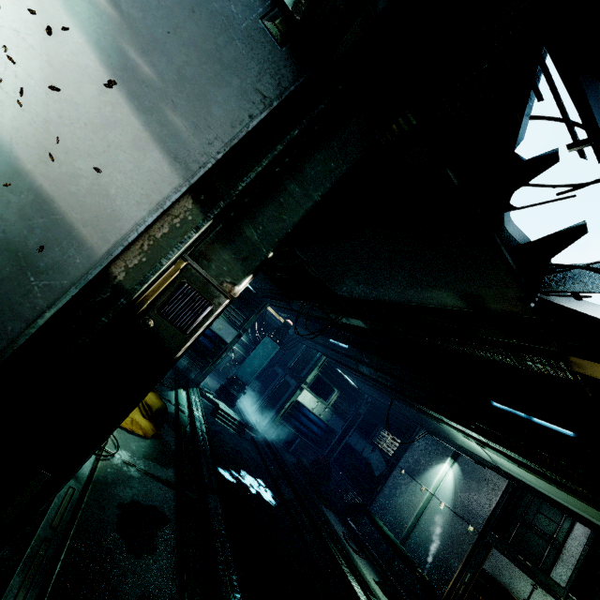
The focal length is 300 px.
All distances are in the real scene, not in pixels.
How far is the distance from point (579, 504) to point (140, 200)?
9353 millimetres

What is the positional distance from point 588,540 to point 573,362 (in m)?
7.82

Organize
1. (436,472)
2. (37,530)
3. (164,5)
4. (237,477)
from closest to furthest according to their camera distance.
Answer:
(164,5), (37,530), (237,477), (436,472)

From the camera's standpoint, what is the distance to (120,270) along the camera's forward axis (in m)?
1.24

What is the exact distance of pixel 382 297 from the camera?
4633 millimetres

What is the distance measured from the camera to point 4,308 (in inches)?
43.5

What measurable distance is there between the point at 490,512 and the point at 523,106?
10800 mm

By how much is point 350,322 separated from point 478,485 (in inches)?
286

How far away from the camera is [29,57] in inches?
42.8

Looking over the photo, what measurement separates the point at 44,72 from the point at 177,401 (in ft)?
28.8

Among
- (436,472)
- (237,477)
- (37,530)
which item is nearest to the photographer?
(37,530)

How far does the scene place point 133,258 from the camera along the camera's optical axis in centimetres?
126

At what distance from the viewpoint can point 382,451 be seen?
40.7 ft

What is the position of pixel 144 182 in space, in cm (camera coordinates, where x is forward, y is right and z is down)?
(125, -65, -49)

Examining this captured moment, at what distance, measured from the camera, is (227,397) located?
13.3 meters

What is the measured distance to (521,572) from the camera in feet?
24.3

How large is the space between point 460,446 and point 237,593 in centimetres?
821

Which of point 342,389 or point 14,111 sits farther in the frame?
point 342,389

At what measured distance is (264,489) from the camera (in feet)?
31.0

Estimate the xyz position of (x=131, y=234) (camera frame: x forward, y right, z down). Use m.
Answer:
(1.25, -0.70, -0.27)

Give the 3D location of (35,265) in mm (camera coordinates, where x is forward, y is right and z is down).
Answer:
(1131, -998, -129)

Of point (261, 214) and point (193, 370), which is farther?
point (193, 370)
